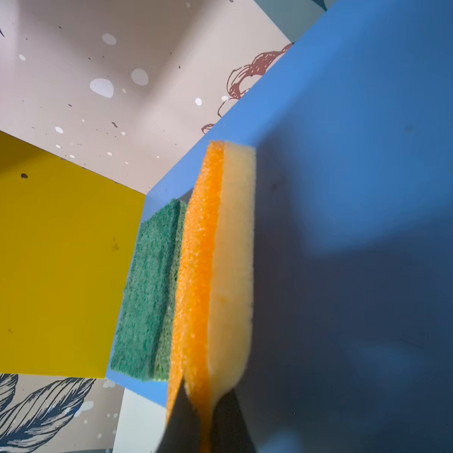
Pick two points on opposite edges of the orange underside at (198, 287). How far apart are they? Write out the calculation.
Real span: about 8.5 cm
Opposite edges: (190, 400), (209, 145)
Span in pixels = sqrt((209 - 190)^2 + (400 - 145)^2) = 256 px
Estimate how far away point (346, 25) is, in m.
0.128
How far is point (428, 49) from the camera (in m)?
0.090
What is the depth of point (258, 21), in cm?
26.9
